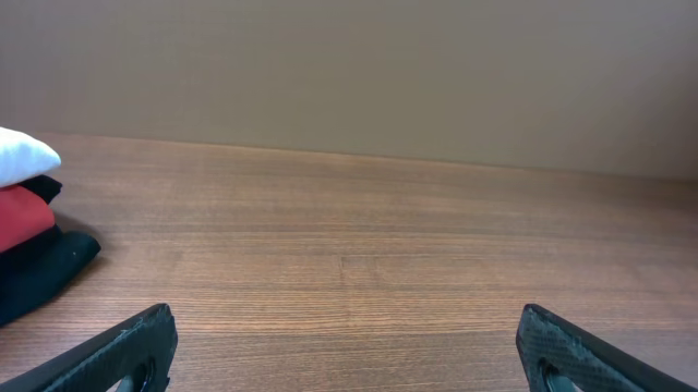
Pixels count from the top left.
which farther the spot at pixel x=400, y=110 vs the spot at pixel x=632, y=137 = The spot at pixel x=632, y=137
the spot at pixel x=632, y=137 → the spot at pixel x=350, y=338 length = 73.0 centimetres
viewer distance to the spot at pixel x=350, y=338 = 29.8 centimetres
